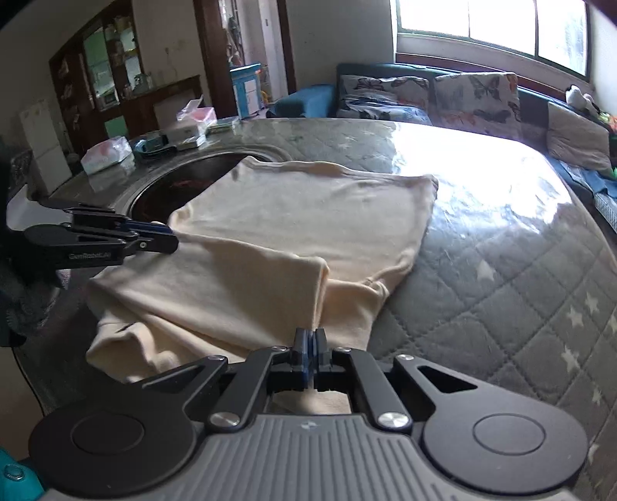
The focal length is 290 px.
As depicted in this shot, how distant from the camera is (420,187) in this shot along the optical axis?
322 millimetres

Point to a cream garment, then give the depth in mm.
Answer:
[308,216], 292 mm

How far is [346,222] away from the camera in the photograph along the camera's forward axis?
0.279 m

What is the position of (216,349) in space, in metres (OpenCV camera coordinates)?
(-0.059, 0.051, 0.167)

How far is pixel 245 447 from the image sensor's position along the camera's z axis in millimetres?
48

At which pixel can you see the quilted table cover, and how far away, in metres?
(501, 289), 0.202 metres

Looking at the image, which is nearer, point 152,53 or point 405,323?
point 405,323

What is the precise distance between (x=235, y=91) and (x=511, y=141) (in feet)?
9.816

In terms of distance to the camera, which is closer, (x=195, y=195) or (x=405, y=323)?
(x=405, y=323)

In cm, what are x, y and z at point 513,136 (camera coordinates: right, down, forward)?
(131.5, -86.0, 134.9)

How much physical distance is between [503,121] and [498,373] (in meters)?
1.921

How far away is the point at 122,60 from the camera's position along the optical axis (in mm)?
1996

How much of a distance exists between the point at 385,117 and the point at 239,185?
1447 millimetres

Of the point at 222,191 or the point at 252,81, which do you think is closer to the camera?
the point at 222,191

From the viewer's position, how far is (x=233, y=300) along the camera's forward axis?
20.9 centimetres

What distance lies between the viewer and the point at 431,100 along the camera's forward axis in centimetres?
151.1

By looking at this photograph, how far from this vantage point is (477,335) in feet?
0.577

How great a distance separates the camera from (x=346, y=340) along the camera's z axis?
7.04 inches

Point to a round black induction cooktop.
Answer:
[184, 184]

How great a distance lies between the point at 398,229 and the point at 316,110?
56.53 inches
